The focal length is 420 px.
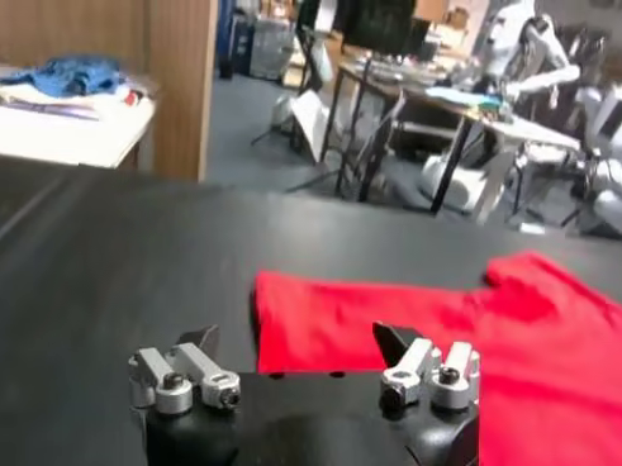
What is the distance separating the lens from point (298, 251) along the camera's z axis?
1.712 feet

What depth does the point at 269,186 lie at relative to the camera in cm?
270.6

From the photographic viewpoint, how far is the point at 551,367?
41.6cm

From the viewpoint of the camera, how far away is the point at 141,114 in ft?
2.990

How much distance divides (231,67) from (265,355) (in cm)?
610.1

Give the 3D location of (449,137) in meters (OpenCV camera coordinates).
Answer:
(1.272, -0.886, 3.953)

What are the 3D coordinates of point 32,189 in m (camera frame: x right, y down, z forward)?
(-0.359, -0.056, 0.509)

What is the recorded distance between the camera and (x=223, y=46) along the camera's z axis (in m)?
6.259

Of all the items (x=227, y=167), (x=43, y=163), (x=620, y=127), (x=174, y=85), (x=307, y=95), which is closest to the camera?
(x=43, y=163)

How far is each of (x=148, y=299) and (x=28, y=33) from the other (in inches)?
46.03

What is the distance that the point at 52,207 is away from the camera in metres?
0.485

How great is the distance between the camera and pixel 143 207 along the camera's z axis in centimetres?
53.0

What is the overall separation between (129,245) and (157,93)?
0.727 meters

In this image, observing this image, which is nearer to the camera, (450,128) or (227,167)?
(227,167)

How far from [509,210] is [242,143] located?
6.919ft

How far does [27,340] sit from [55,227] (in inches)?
7.02

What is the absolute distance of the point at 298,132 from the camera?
137.58 inches

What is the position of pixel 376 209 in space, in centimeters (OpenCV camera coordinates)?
(10.5, -3.8, 68.2)

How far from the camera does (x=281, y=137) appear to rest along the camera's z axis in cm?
370.9

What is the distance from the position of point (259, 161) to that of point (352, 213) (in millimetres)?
2506

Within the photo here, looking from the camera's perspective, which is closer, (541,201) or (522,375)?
(522,375)

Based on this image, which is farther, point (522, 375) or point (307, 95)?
point (307, 95)

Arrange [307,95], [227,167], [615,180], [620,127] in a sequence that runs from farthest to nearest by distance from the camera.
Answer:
[307,95]
[227,167]
[620,127]
[615,180]
